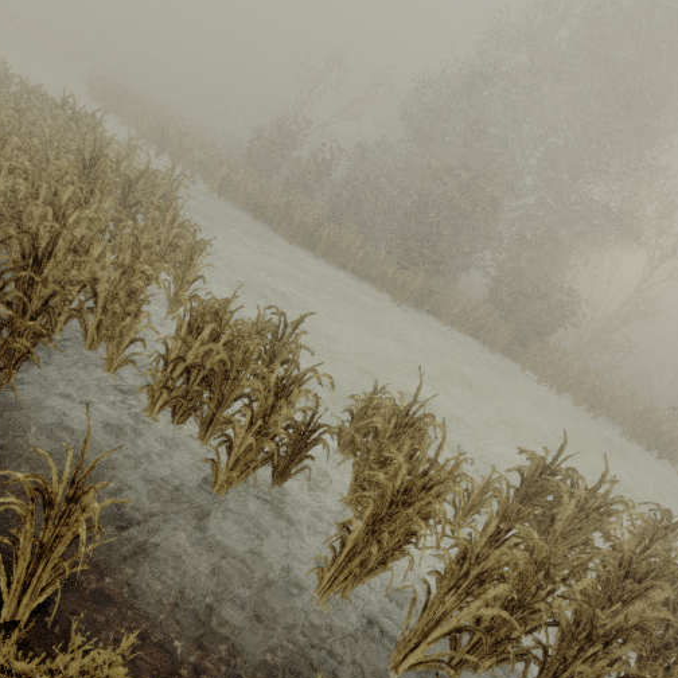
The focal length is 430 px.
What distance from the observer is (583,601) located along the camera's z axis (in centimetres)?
374

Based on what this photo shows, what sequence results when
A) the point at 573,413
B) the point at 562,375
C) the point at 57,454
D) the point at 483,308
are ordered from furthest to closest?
the point at 483,308 > the point at 562,375 > the point at 573,413 > the point at 57,454

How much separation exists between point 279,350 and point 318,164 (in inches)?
835

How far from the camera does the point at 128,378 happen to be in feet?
18.2

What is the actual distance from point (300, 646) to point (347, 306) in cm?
1234

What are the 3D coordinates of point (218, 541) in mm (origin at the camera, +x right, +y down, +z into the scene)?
(-1187, 1978, 4123)

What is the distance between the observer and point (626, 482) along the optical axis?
45.4 ft

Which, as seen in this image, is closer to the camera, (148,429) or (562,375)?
(148,429)

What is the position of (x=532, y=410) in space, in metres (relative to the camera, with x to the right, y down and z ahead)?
(6.80, 2.56, 15.80)

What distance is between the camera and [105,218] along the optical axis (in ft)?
20.4

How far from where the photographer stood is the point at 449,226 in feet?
71.8

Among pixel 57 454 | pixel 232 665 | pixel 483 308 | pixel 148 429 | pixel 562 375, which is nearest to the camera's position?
pixel 232 665

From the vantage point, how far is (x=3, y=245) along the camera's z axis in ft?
19.2

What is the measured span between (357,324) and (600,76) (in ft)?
61.9

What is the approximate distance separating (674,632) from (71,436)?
758cm

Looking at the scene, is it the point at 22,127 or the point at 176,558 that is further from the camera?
the point at 22,127

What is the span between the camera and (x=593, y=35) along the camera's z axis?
19781 millimetres

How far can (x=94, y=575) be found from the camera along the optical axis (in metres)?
3.20

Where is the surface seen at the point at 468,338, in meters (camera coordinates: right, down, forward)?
(6.35, -0.03, 21.83)

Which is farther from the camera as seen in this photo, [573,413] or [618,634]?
[573,413]

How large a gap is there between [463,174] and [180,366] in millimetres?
18737

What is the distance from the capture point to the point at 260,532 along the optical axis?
4.53m
